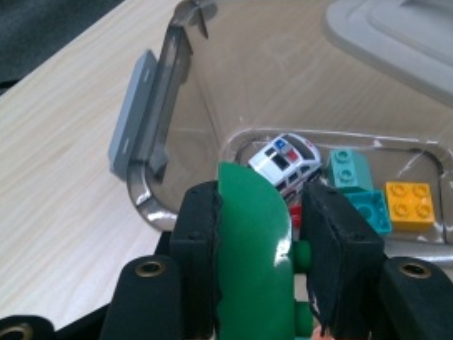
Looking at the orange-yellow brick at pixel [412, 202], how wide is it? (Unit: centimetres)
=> about 3.0 cm
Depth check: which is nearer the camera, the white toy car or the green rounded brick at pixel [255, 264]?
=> the green rounded brick
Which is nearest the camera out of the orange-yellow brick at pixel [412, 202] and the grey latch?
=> the grey latch
